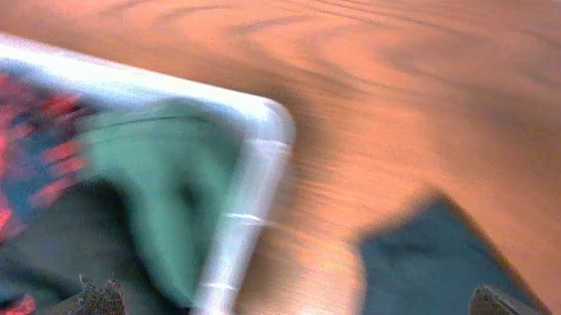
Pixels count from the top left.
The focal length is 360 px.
**Question:** Which image direction, right or left, takes a centred tool away from the black garment seen at (428,258)?
A) right B) left
**Answer:** B

**Question:** To push the dark green garment seen at (162,153) aside, should the gripper travel along the right or left part of the frame?
A) right B) left
**Answer:** B

**Question:** To set a cup down as far from the black garment seen at (428,258) as possible, which side of the image should it go on, right or left?
A) left B) right
**Answer:** A

